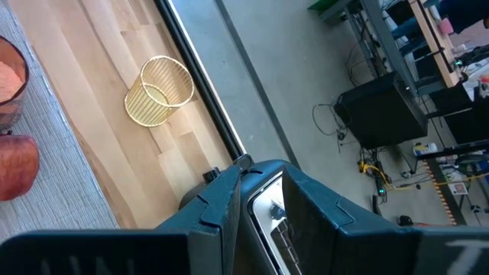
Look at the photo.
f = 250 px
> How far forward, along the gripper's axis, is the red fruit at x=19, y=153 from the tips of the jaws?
The approach depth from the fingertips to the red fruit at x=19, y=153 is about 15.4 cm.
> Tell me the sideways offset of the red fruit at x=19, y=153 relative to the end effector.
The lateral shift required before the jaws line up with the red fruit at x=19, y=153 is 26.0 cm left.
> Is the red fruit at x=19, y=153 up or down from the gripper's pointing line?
For pointing at the red fruit at x=19, y=153, the required vertical shift in the gripper's own frame is down.
